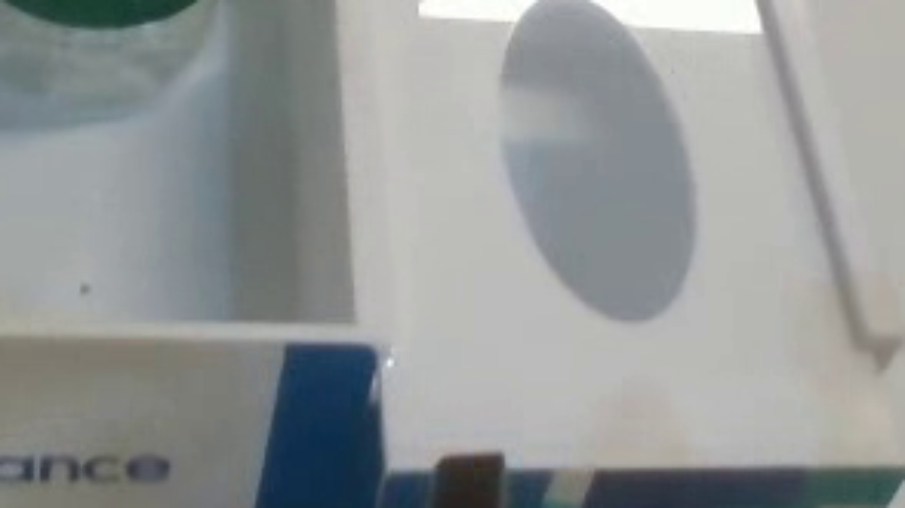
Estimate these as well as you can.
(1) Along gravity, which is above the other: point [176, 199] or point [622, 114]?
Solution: point [622, 114]
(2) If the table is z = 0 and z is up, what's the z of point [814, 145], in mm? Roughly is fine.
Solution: 78
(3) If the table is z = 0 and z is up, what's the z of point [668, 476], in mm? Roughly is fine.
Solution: 71
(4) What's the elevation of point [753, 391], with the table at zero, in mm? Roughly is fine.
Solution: 74
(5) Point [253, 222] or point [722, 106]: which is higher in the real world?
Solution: point [722, 106]
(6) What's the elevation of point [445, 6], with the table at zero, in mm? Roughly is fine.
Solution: 76
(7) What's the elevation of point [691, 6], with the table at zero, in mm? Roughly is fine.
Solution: 75
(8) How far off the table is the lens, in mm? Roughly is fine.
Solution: 349
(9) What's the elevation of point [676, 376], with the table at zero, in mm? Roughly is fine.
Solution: 74
